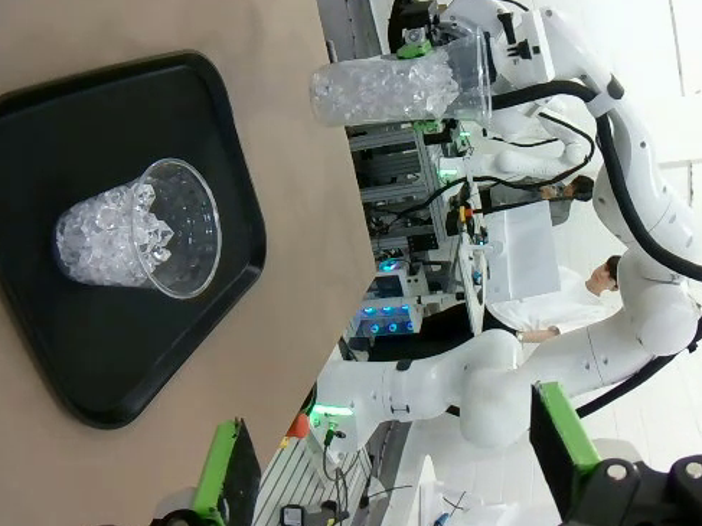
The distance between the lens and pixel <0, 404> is 11.4 inches.
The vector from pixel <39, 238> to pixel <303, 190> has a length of 18.7 inches.
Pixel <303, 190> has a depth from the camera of 30.5 inches.
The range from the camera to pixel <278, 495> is 32.7 inches.
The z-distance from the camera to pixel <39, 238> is 13.3 inches.
